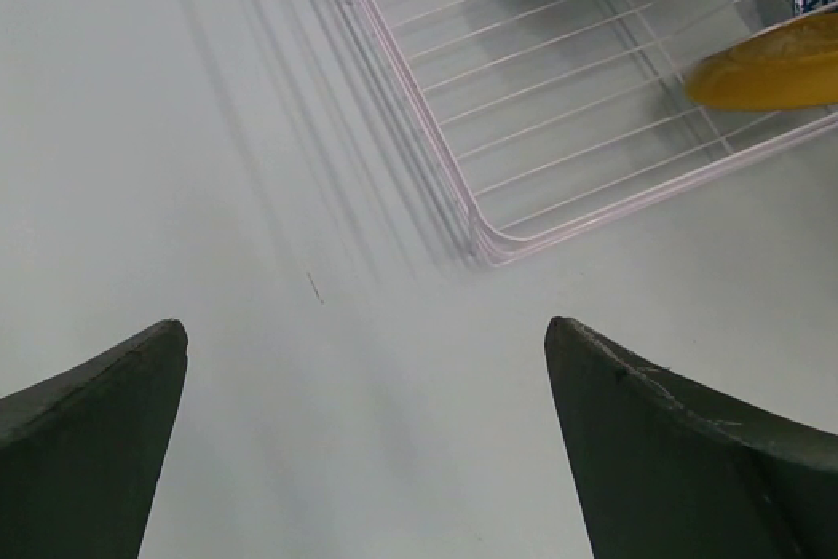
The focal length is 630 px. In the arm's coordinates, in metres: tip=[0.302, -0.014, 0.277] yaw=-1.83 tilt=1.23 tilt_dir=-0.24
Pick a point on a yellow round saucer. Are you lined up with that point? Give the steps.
Yellow round saucer: at (810, 63)
Where the gripper would land, going straight down: (390, 431)
Error right in the image ≈ 0.259 m
Error up in the image ≈ 0.205 m
Image right, in the arm's axes = (cos(yaw), sin(yaw)) = (cos(-1.83), sin(-1.83)) = (-0.256, -0.967)
Image up, in the arm's axes = (-sin(yaw), cos(yaw)) = (0.967, -0.256)
Move = error right × image right + error up × image up = 0.259 × (-0.256, -0.967) + 0.205 × (0.967, -0.256) = (0.132, -0.303) m
Goal = tip + move = (0.302, -0.014) + (0.132, -0.303) = (0.434, -0.317) m
Distance to move = √(0.132² + (-0.303)²) = 0.331 m
Lined up (within 0.02 m)? 0.331 ≥ 0.02, so no
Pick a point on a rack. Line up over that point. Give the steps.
Rack: at (541, 64)
Where the gripper would land, going straight down: (390, 431)
Error right in the image ≈ 0.122 m
Error up in the image ≈ 0.273 m
Image right, in the arm's axes = (cos(yaw), sin(yaw)) = (cos(-1.83), sin(-1.83)) = (-0.256, -0.967)
Image up, in the arm's axes = (-sin(yaw), cos(yaw)) = (0.967, -0.256)
Move = error right × image right + error up × image up = 0.122 × (-0.256, -0.967) + 0.273 × (0.967, -0.256) = (0.233, -0.188) m
Goal = tip + move = (0.302, -0.014) + (0.233, -0.188) = (0.535, -0.202) m
Distance to move = √(0.233² + (-0.188)²) = 0.299 m
Lined up before moving (within 0.02 m)? 0.299 ≥ 0.02, so no
